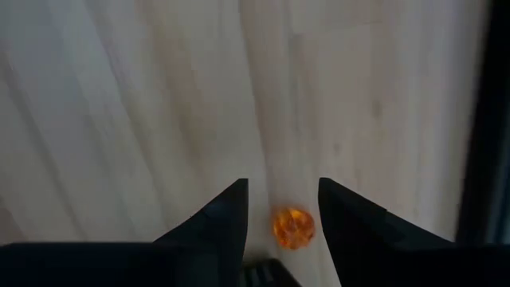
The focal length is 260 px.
how far ahead of the gripper tips is the orange trinket at (292, 227) along its axis
[1] 1.3 centimeters
[2] 2.5 centimeters
2
Need to align with the orange trinket at (292, 227): what's my horizontal and vertical correction?
[1] 1.0 centimeters to the right / 3.9 centimeters up
[2] 1.0 centimeters to the right / 3.9 centimeters down
2
